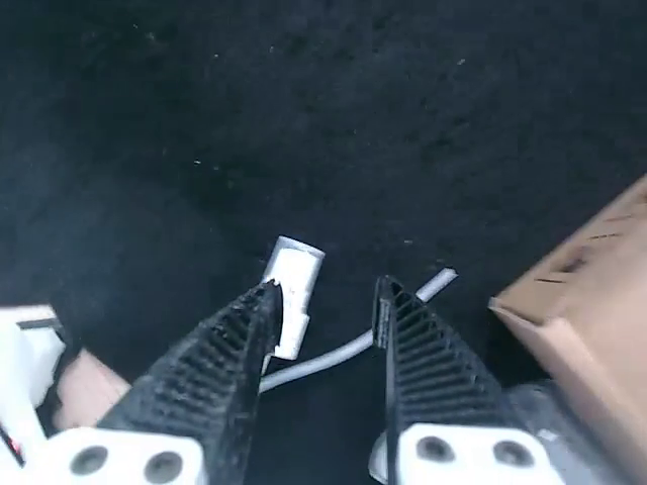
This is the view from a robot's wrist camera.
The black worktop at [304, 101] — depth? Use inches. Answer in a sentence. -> Its depth is about 7.7 inches.
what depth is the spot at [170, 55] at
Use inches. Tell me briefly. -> Maybe 8.0 inches.
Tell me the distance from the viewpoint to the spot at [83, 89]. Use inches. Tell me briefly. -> Approximately 8.2 inches.
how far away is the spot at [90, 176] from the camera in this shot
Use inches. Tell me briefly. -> Looks like 8.1 inches.
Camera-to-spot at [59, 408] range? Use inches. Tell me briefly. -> Roughly 7.9 inches.
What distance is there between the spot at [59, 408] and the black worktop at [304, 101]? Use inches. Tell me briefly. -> Estimated: 6.7 inches.
